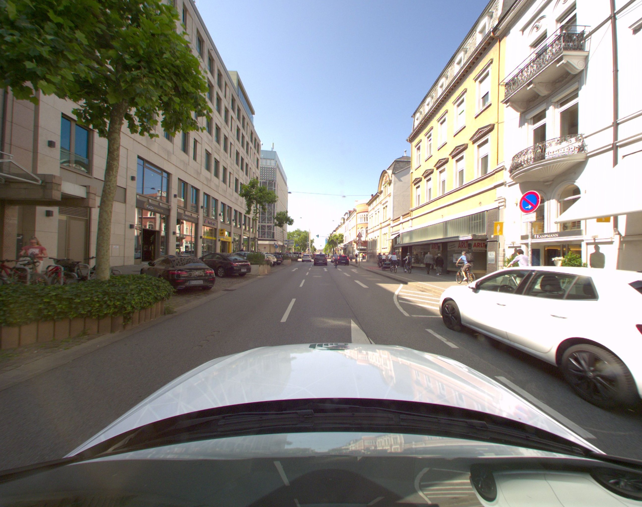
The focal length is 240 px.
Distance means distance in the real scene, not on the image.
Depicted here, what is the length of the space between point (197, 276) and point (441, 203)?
19.4 m

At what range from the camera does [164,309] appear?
6358 millimetres

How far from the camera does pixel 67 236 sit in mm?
12692

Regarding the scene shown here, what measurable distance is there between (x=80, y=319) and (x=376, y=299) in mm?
7461

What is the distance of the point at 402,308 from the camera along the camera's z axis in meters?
7.11

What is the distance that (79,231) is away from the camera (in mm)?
13336

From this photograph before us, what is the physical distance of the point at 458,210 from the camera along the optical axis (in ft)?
59.0

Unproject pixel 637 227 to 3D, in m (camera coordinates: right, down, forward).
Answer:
(10.28, -0.81, 7.90)

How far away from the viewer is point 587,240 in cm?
923

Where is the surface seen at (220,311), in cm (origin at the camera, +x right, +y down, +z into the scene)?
(-288, 159, 656)

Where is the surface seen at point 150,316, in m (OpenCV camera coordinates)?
(-4.20, 1.53, 5.79)

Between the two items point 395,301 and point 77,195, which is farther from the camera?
point 77,195

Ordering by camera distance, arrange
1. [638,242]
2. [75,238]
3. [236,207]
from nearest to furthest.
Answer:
[638,242], [75,238], [236,207]

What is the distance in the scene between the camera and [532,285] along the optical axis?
3.47m

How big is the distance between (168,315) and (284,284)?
6.52 meters

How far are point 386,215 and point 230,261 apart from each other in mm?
28808

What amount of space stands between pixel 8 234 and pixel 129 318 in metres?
10.7

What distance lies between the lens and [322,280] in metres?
13.7

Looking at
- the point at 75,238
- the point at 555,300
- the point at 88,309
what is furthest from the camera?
the point at 75,238

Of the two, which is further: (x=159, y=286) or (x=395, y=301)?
(x=395, y=301)

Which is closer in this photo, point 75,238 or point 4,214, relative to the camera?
point 4,214

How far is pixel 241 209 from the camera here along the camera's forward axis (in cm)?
4032

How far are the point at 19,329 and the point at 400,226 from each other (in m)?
30.7
